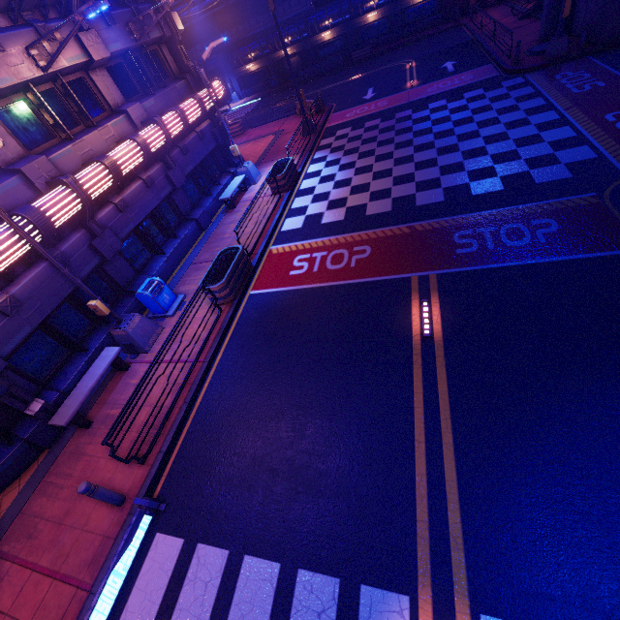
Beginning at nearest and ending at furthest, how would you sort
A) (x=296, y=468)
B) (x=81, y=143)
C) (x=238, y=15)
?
(x=296, y=468) → (x=81, y=143) → (x=238, y=15)

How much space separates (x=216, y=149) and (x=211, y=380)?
14.4 meters

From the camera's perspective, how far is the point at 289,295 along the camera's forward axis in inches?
396

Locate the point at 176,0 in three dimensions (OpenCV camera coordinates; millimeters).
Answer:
(-16288, -37847, 37906)

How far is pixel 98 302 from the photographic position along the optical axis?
903 centimetres

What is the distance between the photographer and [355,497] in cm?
554

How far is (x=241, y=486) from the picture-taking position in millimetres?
6324

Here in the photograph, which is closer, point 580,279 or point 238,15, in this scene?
point 580,279

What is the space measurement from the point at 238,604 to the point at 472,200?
472 inches

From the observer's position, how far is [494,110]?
1451 centimetres

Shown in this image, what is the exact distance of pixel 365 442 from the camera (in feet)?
20.1

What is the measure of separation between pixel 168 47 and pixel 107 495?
59.8 ft

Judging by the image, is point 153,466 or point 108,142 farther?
point 108,142

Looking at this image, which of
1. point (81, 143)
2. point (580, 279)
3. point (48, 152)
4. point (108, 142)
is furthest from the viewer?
point (108, 142)

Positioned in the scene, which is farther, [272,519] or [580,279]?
[580,279]

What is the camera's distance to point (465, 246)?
354 inches

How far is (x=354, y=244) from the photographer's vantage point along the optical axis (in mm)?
10828

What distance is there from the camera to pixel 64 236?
9586mm

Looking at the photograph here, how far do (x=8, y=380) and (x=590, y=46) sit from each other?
90.8 feet

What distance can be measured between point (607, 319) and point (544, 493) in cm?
386

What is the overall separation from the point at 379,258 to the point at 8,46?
469 inches

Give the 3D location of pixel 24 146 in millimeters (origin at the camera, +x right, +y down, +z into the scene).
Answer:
(-8527, -4879, 9266)

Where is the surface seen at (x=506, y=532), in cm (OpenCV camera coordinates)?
(291, 330, 460)
